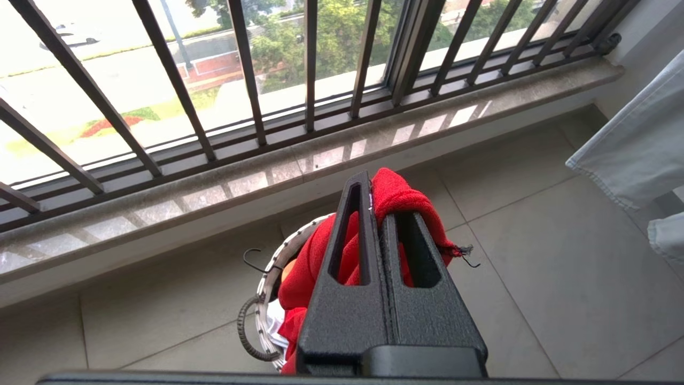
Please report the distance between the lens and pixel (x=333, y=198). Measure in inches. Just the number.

47.8

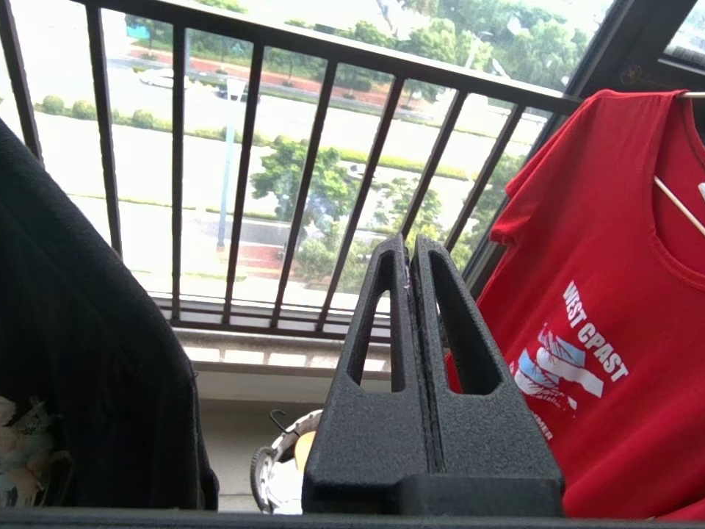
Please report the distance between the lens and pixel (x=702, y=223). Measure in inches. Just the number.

16.6

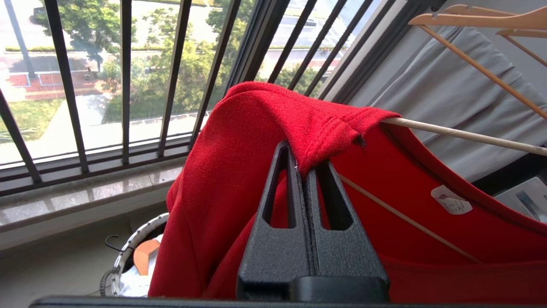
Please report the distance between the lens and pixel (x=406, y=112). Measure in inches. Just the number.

29.6

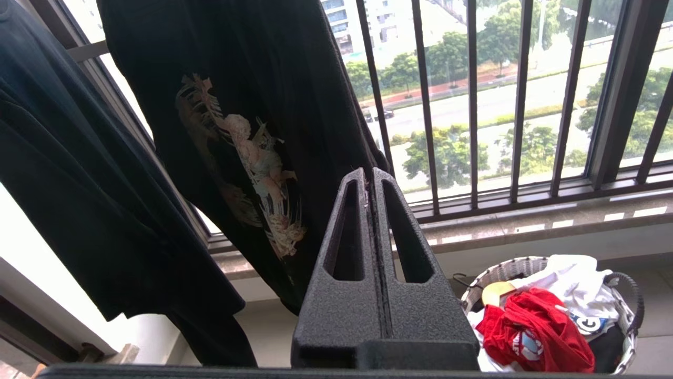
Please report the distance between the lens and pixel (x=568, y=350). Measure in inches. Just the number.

24.6

